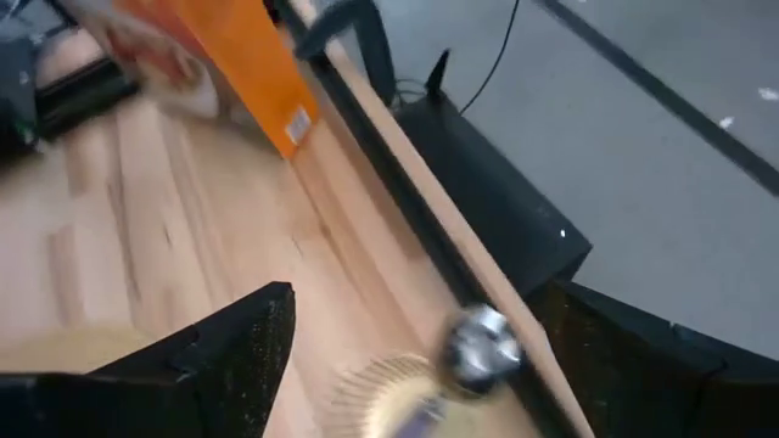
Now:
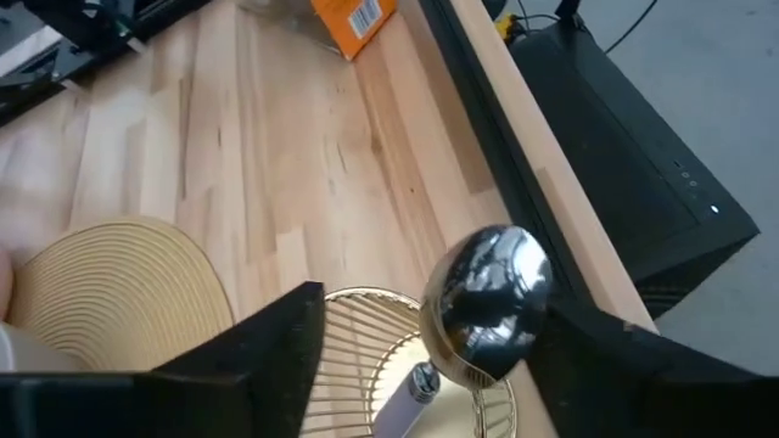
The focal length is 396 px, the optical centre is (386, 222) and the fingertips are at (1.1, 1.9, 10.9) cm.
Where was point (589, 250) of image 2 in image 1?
[498, 292]
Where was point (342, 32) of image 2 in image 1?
[281, 140]
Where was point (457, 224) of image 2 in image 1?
[409, 296]
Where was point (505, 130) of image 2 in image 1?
[426, 211]
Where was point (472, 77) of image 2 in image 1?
[392, 169]
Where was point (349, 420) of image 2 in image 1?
out of view
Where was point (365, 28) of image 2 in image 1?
[299, 136]
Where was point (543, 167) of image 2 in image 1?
[457, 236]
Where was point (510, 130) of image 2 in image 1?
[429, 211]
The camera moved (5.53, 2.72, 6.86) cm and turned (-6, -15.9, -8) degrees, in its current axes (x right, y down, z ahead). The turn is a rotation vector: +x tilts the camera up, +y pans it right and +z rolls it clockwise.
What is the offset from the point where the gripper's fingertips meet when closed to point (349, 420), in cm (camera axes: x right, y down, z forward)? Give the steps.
In image 1: out of view, so can't triangulate
Depth ≈ 22.7 cm
Right of the camera ≈ -2.1 cm
Down from the camera ≈ 11.5 cm
From the fingertips = (right, down, depth) - fingertips = (-2.1, 11.5, 22.7) - (1.1, 1.9, 10.9) = (-3.2, 9.6, 11.8) cm
Between the fingers? no
